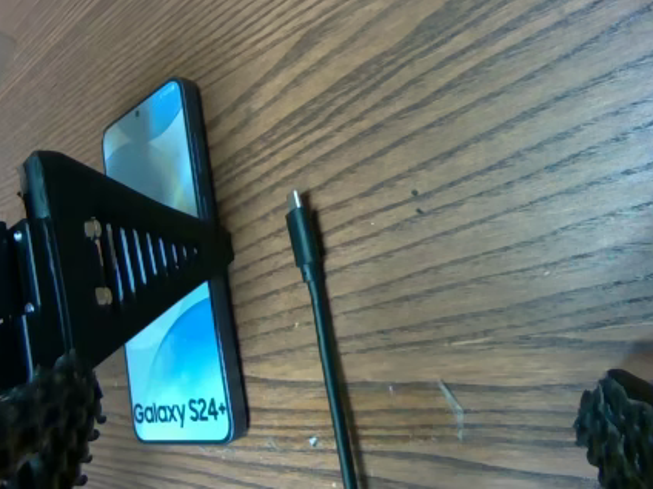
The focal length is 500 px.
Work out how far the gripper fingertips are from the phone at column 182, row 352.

14.1 cm.

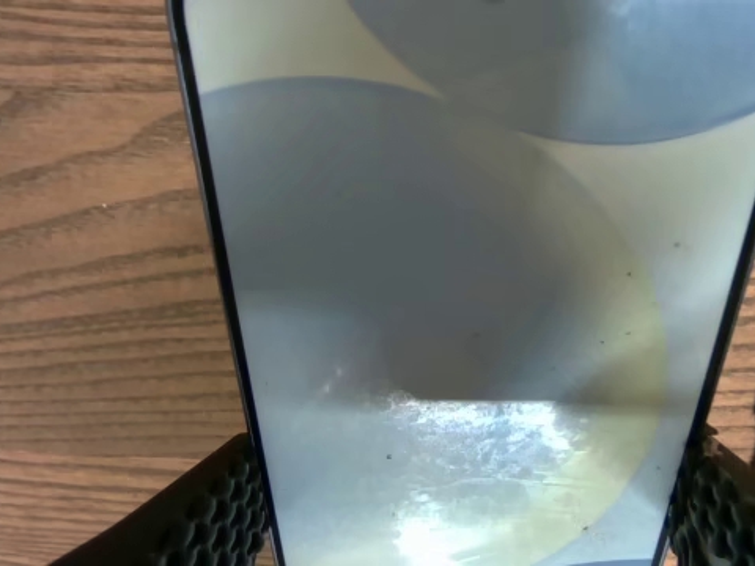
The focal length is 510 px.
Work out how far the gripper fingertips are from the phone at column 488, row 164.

5.8 cm.

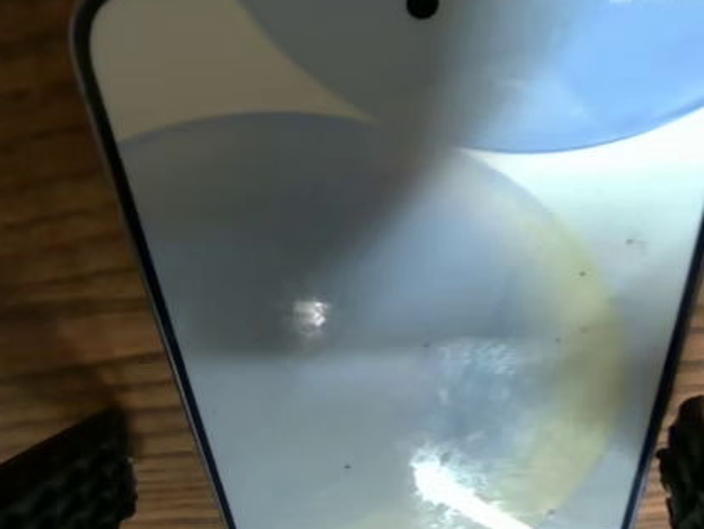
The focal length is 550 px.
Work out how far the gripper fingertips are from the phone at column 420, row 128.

5.5 cm.

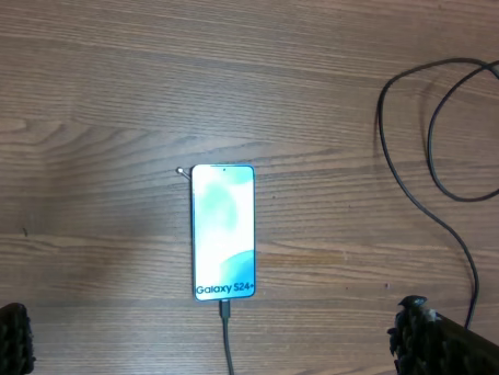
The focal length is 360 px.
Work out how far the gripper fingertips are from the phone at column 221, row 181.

32.2 cm.

